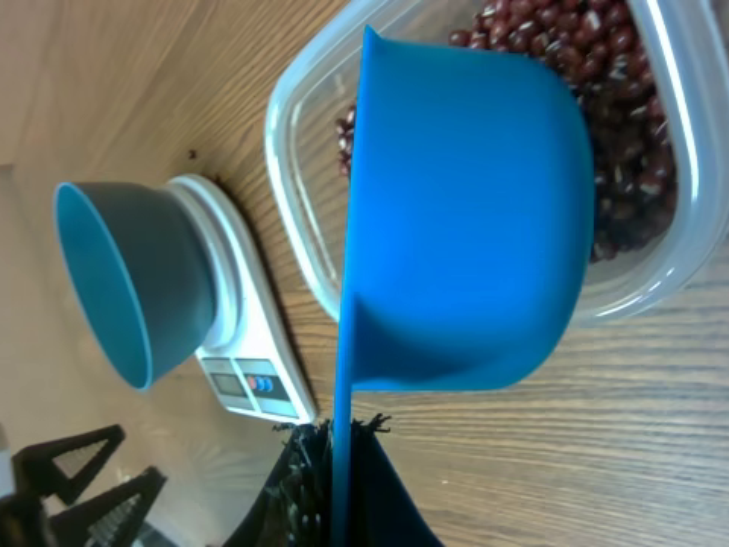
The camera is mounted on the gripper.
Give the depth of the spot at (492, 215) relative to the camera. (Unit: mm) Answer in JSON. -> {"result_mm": 102}
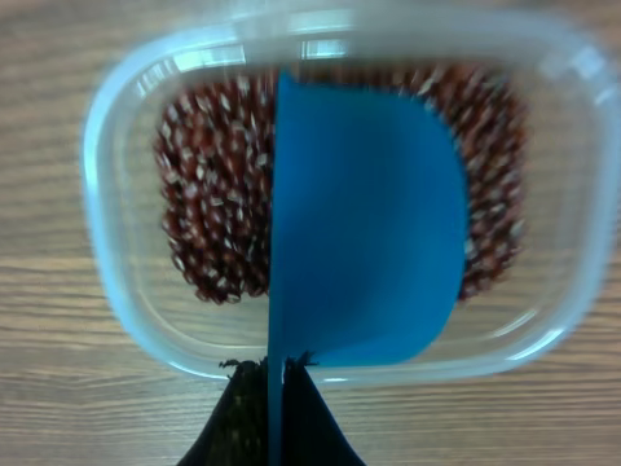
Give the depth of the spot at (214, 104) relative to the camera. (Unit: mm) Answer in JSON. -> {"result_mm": 144}
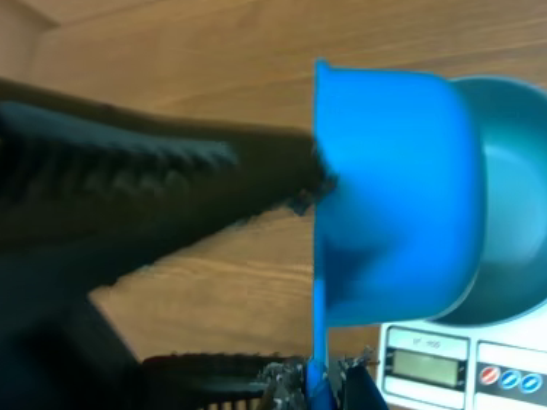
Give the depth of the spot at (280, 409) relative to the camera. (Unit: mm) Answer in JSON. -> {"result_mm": 70}
